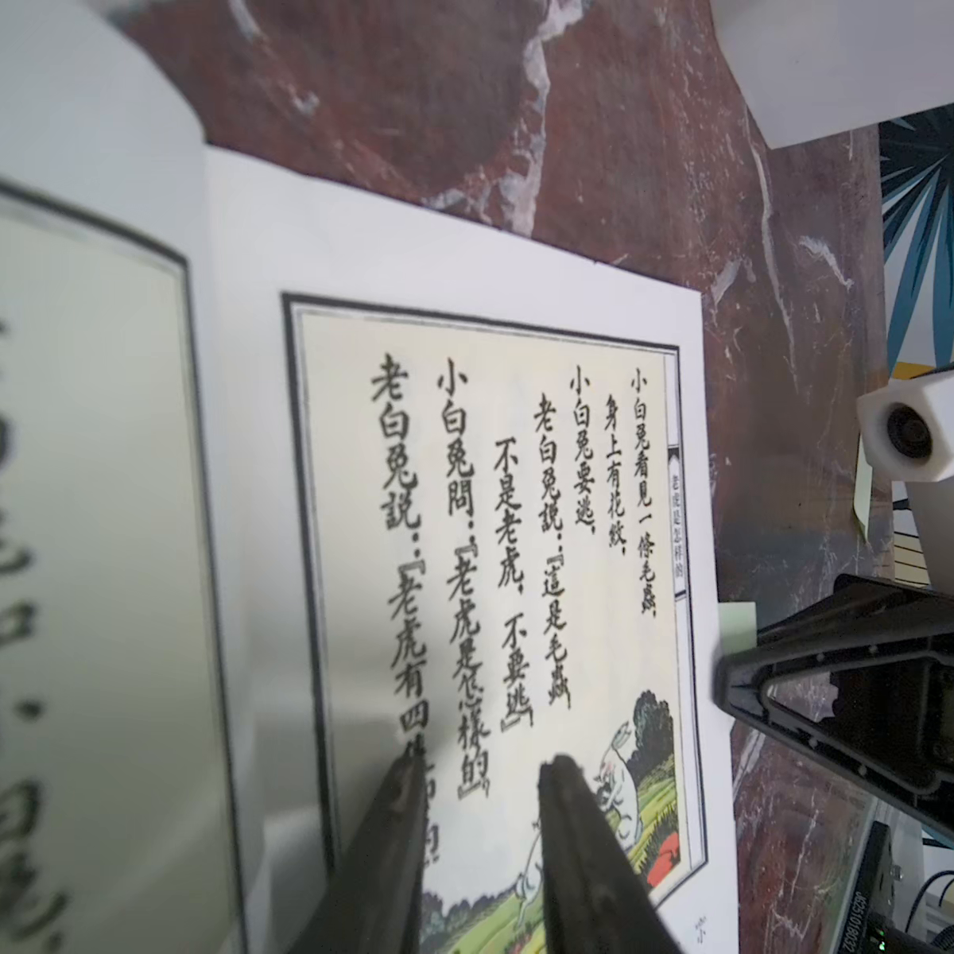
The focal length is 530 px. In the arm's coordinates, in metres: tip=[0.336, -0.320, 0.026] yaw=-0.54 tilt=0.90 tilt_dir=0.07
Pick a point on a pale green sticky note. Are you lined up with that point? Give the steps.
Pale green sticky note: pixel (736, 624)
Where the gripper would land, going straight down: (443, 756)
Offset right in the picture ≈ 0.137 m
Offset up in the picture ≈ -0.002 m
Picture right, in the arm's axes = (cos(yaw), sin(yaw)) = (cos(-0.54), sin(-0.54)) = (0.858, -0.514)
Picture up, in the arm's axes = (-sin(yaw), cos(yaw)) = (0.514, 0.858)
Move = offset right × picture right + offset up × picture up = 0.137 × (0.858, -0.514) + (-0.002) × (0.514, 0.858) = (0.117, -0.072) m
New position = tip + move = (0.336, -0.320) + (0.117, -0.072) = (0.453, -0.392) m
Distance to move = √(0.117² + (-0.072)²) = 0.137 m
Lined up (within 0.02 m)? 0.137 ≥ 0.02, so no
